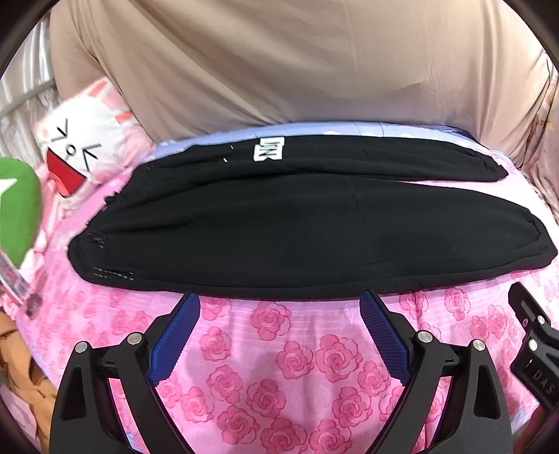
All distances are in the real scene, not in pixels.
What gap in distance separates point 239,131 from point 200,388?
0.59 metres

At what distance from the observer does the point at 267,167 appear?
318 millimetres

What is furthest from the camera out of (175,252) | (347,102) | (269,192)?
(347,102)

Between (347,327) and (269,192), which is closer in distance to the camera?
(347,327)

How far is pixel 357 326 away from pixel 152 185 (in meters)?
0.38

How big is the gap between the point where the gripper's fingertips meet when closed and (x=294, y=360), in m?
0.07

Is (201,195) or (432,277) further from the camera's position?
(201,195)

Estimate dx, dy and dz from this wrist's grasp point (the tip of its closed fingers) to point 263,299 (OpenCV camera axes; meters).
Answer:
(-0.016, 0.025, 0.061)

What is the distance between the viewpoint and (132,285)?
20.3cm

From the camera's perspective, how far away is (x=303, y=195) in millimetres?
267

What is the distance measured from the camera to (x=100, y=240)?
0.801ft

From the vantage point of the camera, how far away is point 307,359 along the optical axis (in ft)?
0.50

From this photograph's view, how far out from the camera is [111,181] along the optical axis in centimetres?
48.1

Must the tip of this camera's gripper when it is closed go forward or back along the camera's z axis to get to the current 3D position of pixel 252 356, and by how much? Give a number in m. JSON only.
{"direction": "forward", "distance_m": 0.030}

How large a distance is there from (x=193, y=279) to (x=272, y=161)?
0.21 m

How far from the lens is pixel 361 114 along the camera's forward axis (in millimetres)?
461

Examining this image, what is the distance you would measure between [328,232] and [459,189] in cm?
24.6

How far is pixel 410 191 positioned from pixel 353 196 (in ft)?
0.30

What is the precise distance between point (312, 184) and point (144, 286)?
0.25m

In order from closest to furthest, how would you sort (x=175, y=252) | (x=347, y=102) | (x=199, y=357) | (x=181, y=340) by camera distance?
(x=181, y=340)
(x=199, y=357)
(x=175, y=252)
(x=347, y=102)

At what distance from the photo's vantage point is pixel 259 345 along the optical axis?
166mm

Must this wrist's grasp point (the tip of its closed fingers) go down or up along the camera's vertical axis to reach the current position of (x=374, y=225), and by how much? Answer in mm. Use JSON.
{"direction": "up", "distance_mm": 44}

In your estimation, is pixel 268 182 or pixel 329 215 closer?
pixel 329 215

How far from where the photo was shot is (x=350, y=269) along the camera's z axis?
19.6 cm

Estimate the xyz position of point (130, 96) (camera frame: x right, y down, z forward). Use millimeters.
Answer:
(-473, -431, 444)

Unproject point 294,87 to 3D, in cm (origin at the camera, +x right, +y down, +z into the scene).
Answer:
(3.1, -34.1, 41.8)

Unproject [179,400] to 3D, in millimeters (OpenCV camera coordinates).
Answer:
(-88, 145, 129)
